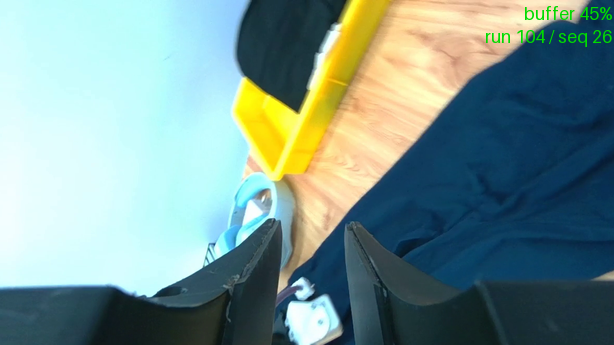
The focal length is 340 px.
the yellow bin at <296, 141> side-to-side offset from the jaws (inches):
1 left
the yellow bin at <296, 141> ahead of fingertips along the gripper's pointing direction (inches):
12
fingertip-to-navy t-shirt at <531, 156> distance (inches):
10
